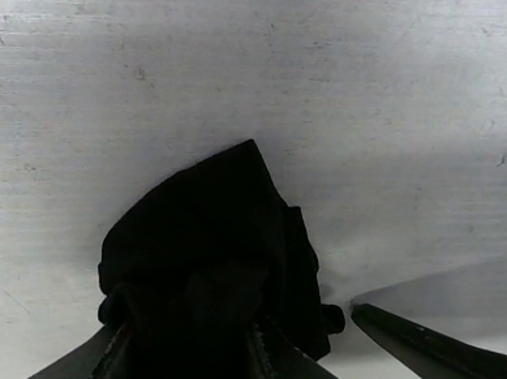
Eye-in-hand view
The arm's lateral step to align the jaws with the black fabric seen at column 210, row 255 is 0.4 centimetres to the right.
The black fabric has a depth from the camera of 13.4 centimetres.
